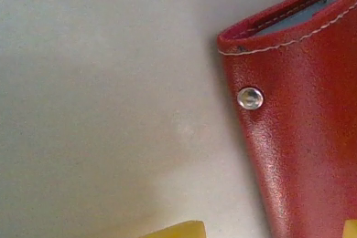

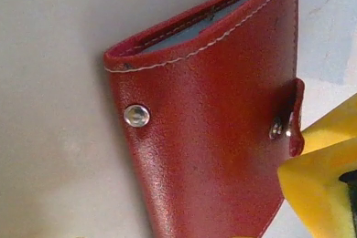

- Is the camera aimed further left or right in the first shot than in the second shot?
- Left
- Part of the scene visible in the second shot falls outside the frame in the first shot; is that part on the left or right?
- Right
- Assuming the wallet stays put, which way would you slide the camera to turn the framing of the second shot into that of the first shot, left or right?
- Left
